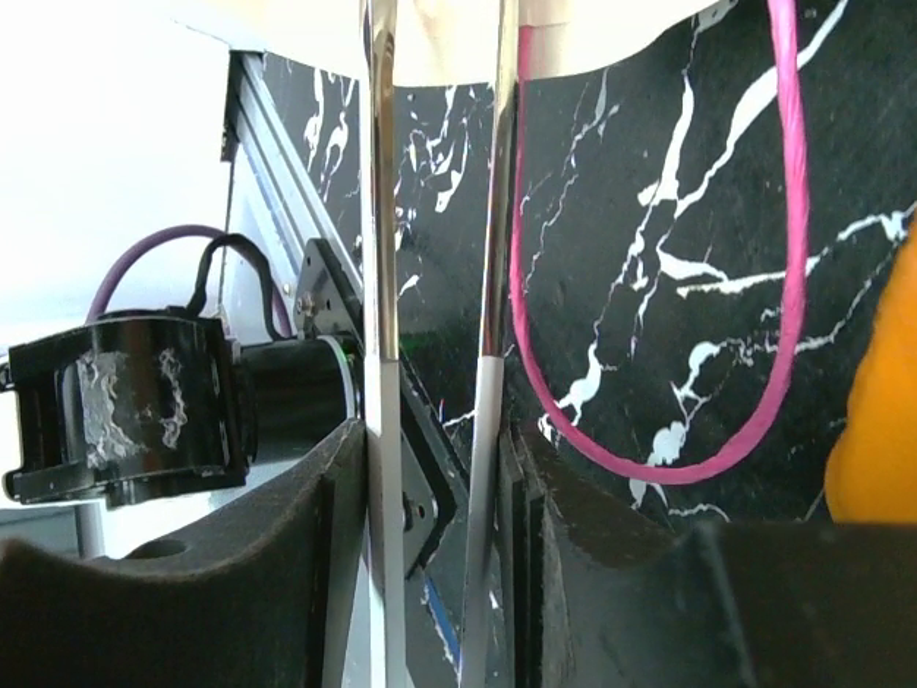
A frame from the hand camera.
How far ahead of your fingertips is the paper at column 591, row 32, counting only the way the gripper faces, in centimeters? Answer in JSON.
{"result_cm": 5.0}
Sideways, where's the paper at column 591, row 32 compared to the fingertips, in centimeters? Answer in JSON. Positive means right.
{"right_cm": 3.4}
